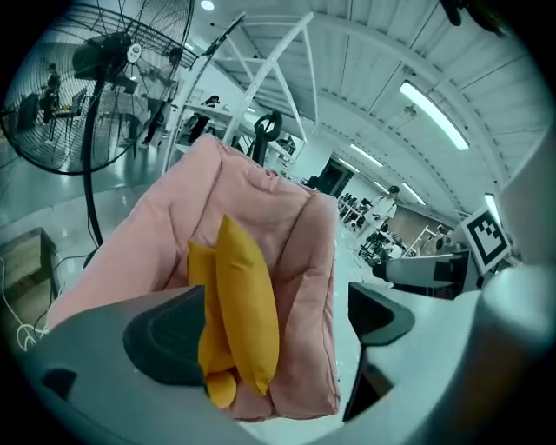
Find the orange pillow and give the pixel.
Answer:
[243,303]

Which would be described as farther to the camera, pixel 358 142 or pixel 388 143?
pixel 358 142

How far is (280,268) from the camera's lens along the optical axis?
47.6cm

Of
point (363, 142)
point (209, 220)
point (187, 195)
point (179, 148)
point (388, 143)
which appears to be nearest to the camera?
point (187, 195)

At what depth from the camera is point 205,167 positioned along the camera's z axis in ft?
1.299

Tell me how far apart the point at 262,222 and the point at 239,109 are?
66.8 cm

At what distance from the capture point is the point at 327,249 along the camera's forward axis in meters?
0.438

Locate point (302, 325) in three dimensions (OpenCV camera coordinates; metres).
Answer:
(0.060, 0.277, 0.294)

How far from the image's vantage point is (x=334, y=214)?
19.95 inches

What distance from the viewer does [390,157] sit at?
321.4 centimetres

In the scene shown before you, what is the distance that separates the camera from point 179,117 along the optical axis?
2.280ft

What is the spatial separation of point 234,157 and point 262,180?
0.144 meters

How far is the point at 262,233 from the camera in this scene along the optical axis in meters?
0.506

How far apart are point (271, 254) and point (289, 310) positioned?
213mm

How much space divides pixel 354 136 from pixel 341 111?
3.884 ft

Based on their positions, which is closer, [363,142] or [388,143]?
[388,143]

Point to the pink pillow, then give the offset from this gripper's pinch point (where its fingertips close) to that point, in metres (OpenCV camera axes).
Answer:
(305, 287), offset (0.071, 0.151, 0.270)

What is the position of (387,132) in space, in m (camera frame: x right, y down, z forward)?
(2.447, -2.036, 2.119)

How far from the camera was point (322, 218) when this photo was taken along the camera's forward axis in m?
0.496
